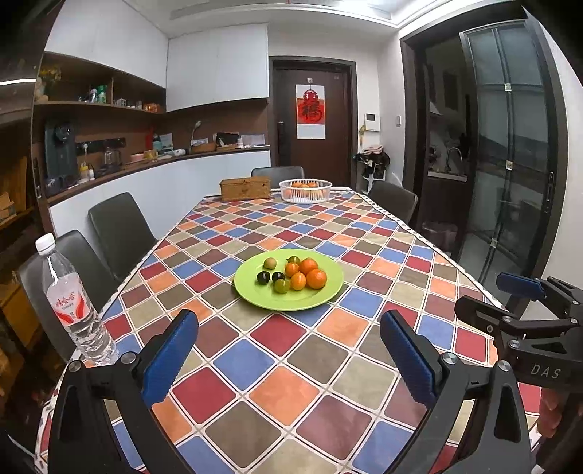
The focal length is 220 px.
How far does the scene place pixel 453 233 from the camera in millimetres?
1943

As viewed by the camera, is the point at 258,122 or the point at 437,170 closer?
the point at 258,122

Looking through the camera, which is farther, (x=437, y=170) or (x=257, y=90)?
(x=437, y=170)

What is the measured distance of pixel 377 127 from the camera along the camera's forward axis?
2.154m

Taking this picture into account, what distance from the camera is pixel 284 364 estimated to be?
28.3cm

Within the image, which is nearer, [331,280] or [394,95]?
[331,280]

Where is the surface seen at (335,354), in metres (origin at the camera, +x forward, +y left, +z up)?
(0.294, -0.067, -0.154)

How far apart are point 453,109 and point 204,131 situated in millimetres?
2920

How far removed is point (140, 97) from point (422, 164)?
2.798 m

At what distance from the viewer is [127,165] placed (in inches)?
54.11

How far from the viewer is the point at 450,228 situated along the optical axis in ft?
6.651

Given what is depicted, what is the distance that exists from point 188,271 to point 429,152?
2195mm

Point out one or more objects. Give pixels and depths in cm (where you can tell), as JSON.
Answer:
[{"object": "water bottle", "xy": [71, 306]}, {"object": "green plate", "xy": [262, 299], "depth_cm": 39.1}, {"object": "wicker box", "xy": [245, 188], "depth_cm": 107.9}]

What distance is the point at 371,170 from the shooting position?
2.130 m

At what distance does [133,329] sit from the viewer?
0.322m

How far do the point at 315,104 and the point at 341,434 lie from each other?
2.740m

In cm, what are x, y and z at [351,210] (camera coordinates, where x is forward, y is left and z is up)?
(91.2, -26.1, 15.9)

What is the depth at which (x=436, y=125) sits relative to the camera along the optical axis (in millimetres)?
2065
